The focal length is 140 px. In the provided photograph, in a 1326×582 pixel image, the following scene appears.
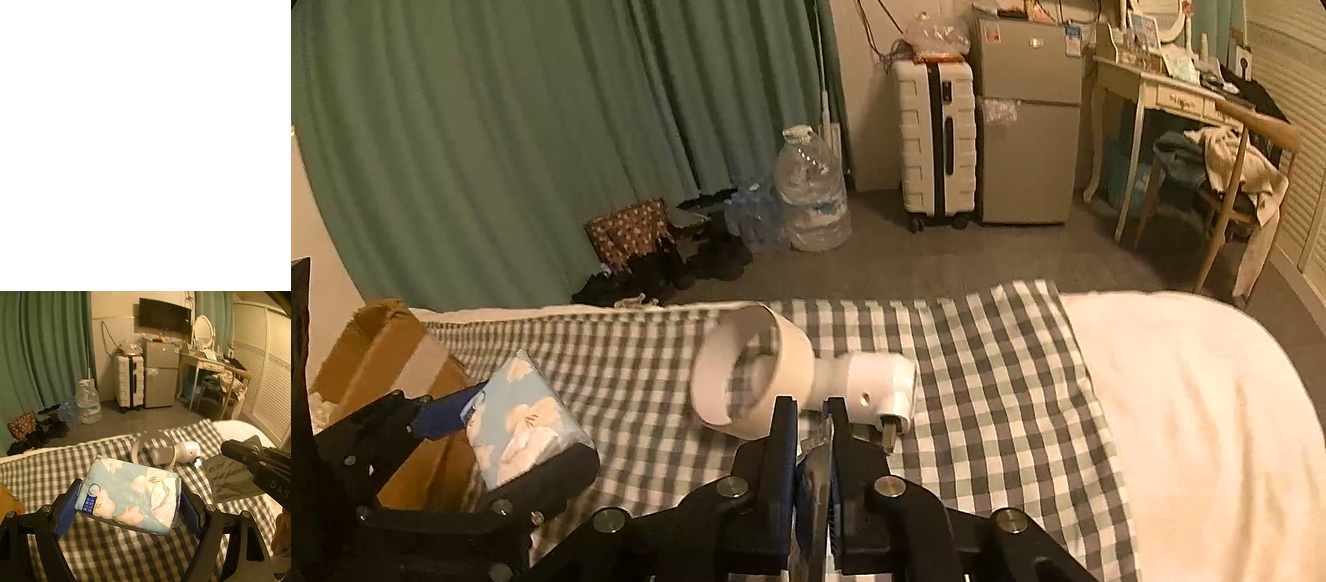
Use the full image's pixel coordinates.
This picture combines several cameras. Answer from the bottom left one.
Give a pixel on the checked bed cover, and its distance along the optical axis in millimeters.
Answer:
[111,548], 137 millimeters

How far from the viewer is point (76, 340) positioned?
115.7 centimetres

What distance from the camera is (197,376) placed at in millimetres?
1405

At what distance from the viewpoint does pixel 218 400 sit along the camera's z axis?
5.881ft

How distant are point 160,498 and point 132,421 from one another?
4.292 ft

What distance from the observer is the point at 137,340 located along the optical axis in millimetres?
1337

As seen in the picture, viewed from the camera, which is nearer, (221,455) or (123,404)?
(221,455)

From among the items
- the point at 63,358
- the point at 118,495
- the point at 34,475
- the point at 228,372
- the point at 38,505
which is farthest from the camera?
the point at 228,372

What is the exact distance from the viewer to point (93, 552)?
0.417ft

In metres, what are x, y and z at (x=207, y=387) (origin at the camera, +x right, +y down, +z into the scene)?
(0.651, -0.506, 1.261)

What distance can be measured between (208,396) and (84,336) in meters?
1.66

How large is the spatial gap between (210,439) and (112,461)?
0.895 ft

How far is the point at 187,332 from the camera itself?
1345 millimetres

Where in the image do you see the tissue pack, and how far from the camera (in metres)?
(131, 495), 0.084 metres

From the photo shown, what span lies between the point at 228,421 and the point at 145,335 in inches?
55.79

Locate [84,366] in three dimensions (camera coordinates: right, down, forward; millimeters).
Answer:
(-690, -852, 1371)

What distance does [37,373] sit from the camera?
3.801 ft

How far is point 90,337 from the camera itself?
3.799 feet

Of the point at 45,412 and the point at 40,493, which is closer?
the point at 40,493
